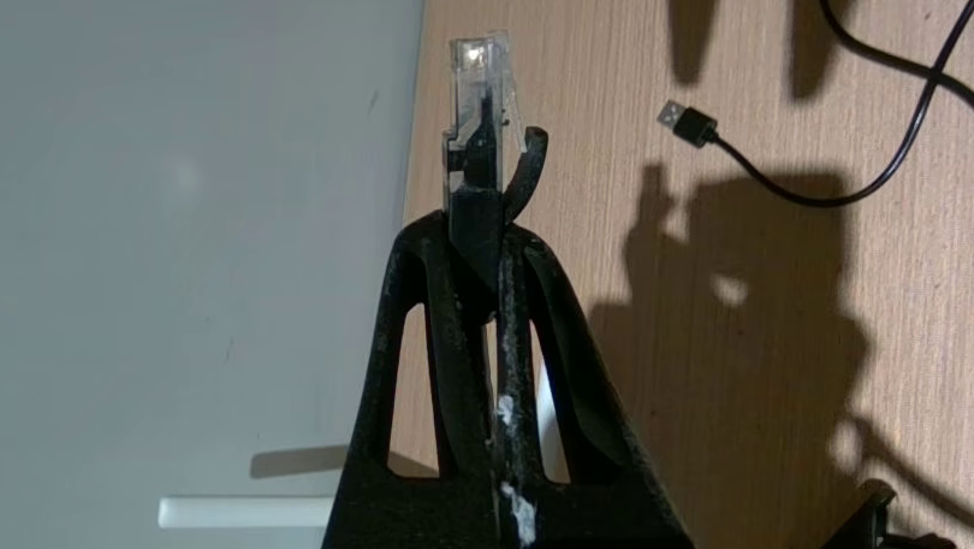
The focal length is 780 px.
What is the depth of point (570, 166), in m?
0.415
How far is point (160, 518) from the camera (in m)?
0.401
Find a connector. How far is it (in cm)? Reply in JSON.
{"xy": [693, 127], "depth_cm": 36.0}
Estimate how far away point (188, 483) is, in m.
0.415
